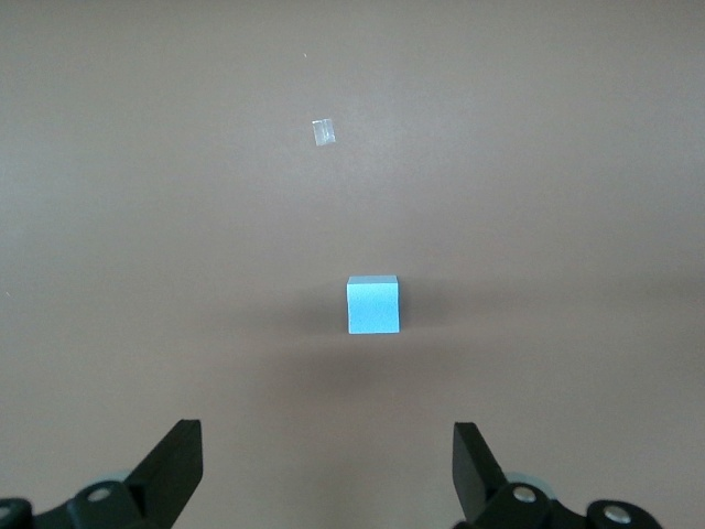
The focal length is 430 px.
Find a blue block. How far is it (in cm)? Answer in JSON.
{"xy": [372, 294], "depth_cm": 50.1}
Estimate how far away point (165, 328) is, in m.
0.578
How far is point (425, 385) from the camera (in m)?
0.581
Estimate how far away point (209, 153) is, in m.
0.538
